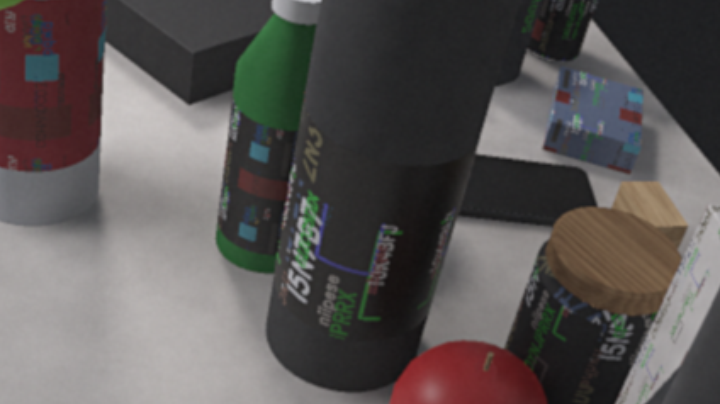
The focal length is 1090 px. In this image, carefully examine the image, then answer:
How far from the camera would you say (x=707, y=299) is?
16.96 inches

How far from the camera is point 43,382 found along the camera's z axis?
56.8 cm

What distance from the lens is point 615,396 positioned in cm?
55.6

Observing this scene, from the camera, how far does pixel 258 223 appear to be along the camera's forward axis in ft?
2.08

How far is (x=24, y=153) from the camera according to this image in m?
0.62

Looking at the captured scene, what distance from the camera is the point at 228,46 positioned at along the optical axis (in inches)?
30.52

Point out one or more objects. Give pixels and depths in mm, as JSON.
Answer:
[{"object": "jar", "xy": [590, 316], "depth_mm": 524}, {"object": "bottle", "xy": [267, 126], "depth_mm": 594}, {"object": "box", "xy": [595, 121], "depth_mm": 811}]
